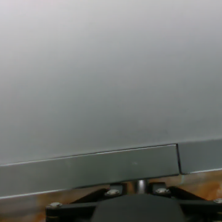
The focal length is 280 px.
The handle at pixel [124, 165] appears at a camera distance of 20.8 cm.
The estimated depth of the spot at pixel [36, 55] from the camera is 21.0 cm.
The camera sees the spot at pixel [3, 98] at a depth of 20.8 cm.
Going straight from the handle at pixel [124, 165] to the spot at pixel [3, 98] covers 10.0 cm.
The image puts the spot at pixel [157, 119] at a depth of 20.9 cm.
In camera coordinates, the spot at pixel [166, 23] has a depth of 21.2 cm.
